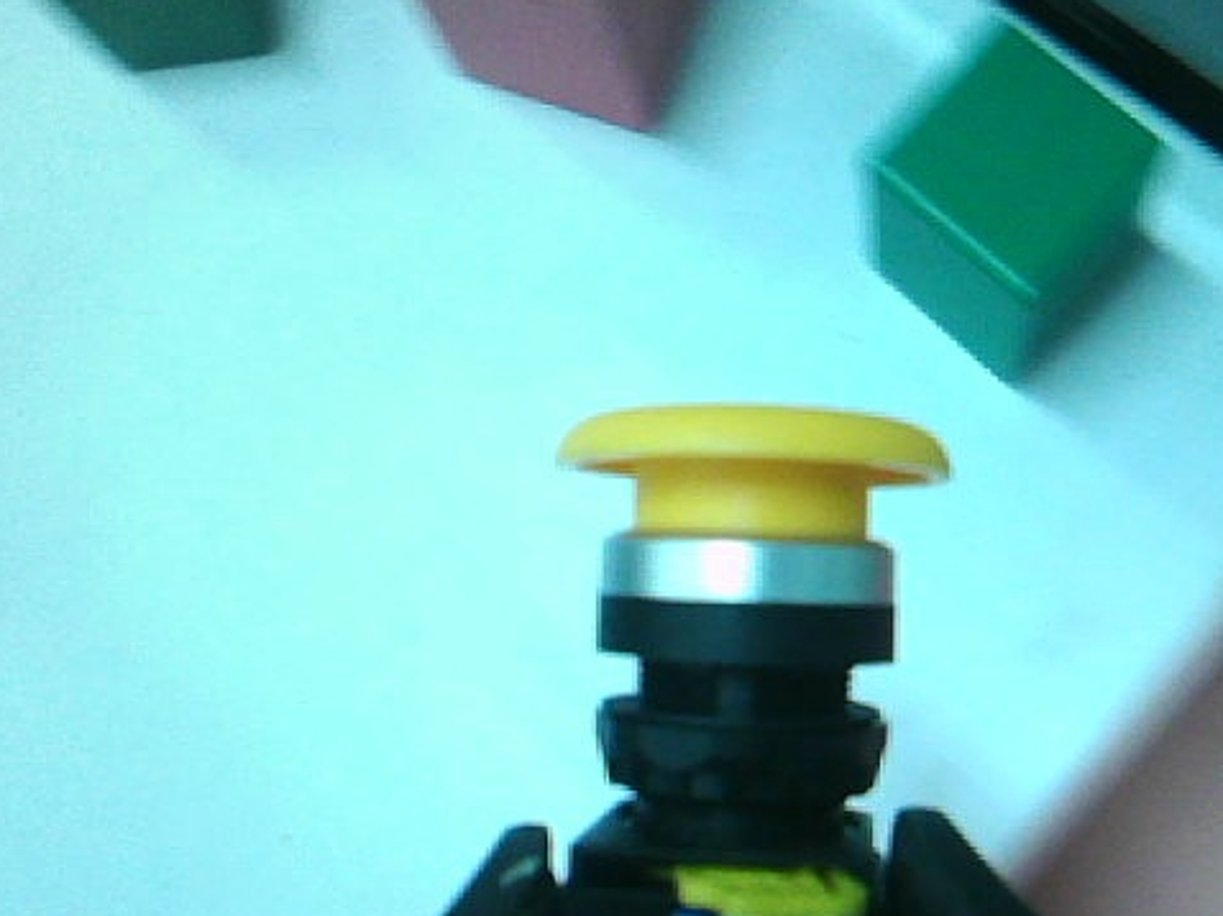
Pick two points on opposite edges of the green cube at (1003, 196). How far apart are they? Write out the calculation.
Real span ≈ 6.2 cm
Edges: (916, 300), (1094, 89)
Apparent span = √((1094 − 916)² + (300 − 89)²) = 276 px
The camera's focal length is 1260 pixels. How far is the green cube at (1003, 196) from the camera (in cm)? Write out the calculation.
Distance from the camera = focal length × real span ÷ apparent span = 1260 × 6.2 ÷ 276 = 28.3 cm
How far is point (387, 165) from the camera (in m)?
0.348
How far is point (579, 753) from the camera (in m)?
0.313
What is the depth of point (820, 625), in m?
0.100
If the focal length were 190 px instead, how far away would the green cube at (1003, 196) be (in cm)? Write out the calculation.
Distance from the camera = focal length × real span ÷ apparent span = 190 × 6.2 ÷ 276 = 4.3 cm
